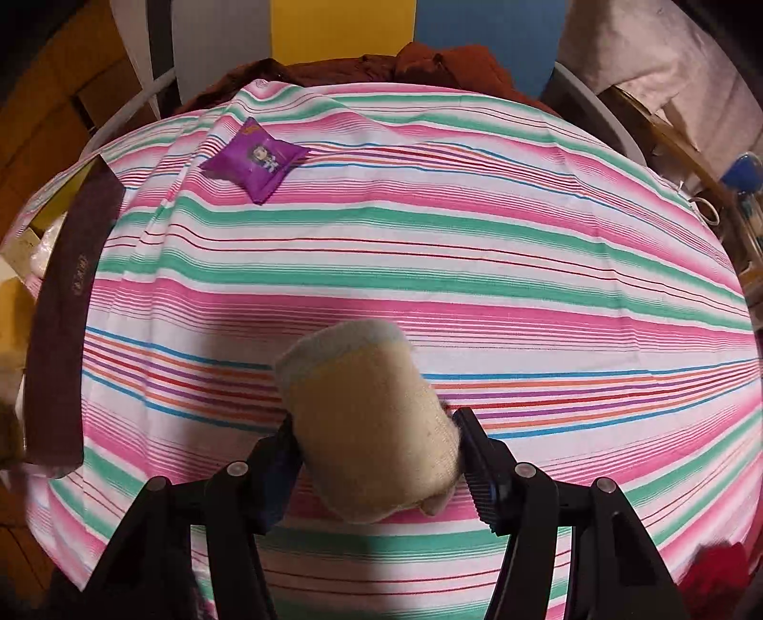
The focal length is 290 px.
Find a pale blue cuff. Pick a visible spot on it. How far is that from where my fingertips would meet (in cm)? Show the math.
Where the fingertips would meet: at (382, 414), depth ≈ 12.9 cm
Pale blue cuff: at (346, 343), depth ≈ 10.5 cm
Ahead = object depth − fingertip depth = 10.5 − 12.9 = -2.4 cm
Right of the fingertips ≈ -1.3 cm
Down from the fingertips ≈ -3.3 cm
Total distance = √(ahead² + right² + down²) = √((-2.4)² + (-1.3)² + (-3.3)²) = 4.3 cm
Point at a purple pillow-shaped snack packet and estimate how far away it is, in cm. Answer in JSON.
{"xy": [255, 160], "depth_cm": 15.8}
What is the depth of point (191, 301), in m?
0.143
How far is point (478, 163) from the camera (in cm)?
19.4
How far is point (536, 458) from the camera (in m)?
0.124
